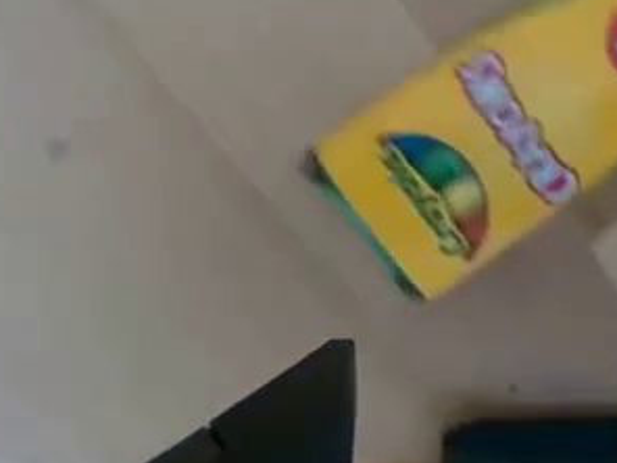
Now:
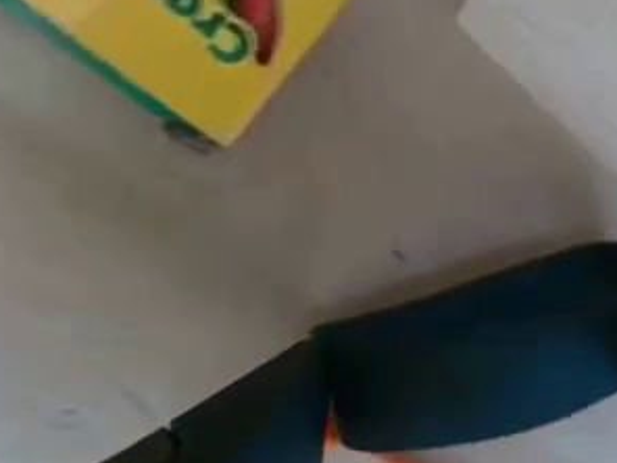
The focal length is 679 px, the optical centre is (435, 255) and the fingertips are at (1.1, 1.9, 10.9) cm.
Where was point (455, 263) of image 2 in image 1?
[552, 404]
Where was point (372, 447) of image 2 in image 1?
out of view
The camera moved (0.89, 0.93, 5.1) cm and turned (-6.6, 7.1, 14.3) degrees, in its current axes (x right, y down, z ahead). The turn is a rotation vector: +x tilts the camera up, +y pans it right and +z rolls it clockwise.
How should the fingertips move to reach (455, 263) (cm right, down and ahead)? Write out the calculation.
Match in image 1: (552, 404)
Lens distortion: small
Without the rotation = (552, 404) rotated by (6.6, -7.1, -14.3) degrees = (489, 301)
Disparity in y = 301 - 263 = 38 px
Pixels from centre = 301 - 255 = 46 px
Depth = (focal length × move down - pixels from centre × move ahead) / disparity = (679 × 0.93 - 46 × 5.1) / 38 = (631.47 - 234.6) / 38 = 396.87 / 38 = 10.4 cm
Right of the camera = (x - centre x) × depth / focal length = (455 - 435) × 10.4 / 679 = 0.3 cm
Down from the camera = (y - centre y) × depth / focal length = (263 - 255) × 10.4 / 679 = 0.1 cm
Offset = (right, down, depth) - fingertips = (0.3, 0.1, 10.4) - (1.1, 1.9, 10.9) = (-0.8, -1.8, -0.5) cm
If I closed now, would that point be between the fingertips? maybe
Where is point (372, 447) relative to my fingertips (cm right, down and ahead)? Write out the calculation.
Match in image 1: out of view, so can't triangulate
Estimated depth ≈ 10.5 cm
Right of the camera = (x - centre x) × depth / focal length = (372 - 435) × 10.5 / 679 = -1.0 cm
Down from the camera = (y - centre y) × depth / focal length = (447 - 255) × 10.5 / 679 = 3.0 cm
Offset = (right, down, depth) - fingertips = (-1.0, 3.0, 10.5) - (1.1, 1.9, 10.9) = (-2.1, 1.1, -0.4) cm
If I closed now, would that point be between the fingertips? maybe
